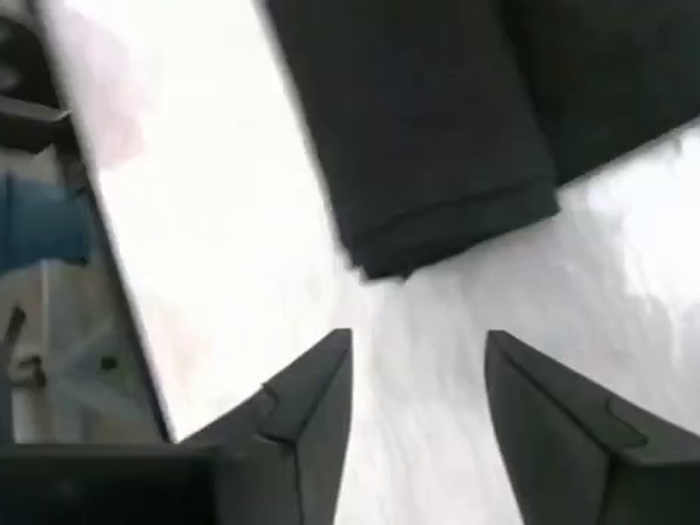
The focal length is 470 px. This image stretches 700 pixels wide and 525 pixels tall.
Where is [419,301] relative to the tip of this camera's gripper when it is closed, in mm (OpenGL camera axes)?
(5, 7, -35)

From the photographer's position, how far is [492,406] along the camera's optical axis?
9.7 centimetres

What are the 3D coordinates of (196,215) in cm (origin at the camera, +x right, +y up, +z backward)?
(-5.7, 1.8, -17.8)

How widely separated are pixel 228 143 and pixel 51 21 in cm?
11.0

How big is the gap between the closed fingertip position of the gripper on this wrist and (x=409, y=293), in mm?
38

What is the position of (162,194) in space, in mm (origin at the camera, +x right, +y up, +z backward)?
(-72, 26, -185)

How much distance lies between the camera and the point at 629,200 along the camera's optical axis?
0.122m

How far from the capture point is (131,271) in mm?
191

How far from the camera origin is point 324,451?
7.3 centimetres

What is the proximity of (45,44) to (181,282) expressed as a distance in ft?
0.372

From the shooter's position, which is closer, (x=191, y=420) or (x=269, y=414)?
(x=269, y=414)

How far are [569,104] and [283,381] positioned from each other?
0.106m

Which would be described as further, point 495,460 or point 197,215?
point 197,215

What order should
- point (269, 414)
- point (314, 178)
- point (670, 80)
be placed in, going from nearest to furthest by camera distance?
point (269, 414) → point (670, 80) → point (314, 178)

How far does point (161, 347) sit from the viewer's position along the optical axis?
185mm

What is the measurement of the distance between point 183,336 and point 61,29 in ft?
0.466

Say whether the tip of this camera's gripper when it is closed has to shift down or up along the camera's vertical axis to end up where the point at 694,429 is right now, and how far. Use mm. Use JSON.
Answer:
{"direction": "down", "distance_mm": 24}

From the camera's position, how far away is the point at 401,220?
130mm

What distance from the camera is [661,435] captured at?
0.059 meters

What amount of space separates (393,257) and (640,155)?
71 mm

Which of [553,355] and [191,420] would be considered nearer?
[553,355]

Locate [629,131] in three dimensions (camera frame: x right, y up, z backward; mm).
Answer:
(73, 34, -120)

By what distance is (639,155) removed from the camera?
0.121m

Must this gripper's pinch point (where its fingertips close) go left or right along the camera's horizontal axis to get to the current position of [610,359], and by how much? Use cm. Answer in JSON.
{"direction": "right", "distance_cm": 5.4}

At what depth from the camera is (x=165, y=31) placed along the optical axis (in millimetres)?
184

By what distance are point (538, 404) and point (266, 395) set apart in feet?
0.144

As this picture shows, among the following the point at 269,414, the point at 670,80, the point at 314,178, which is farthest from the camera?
the point at 314,178
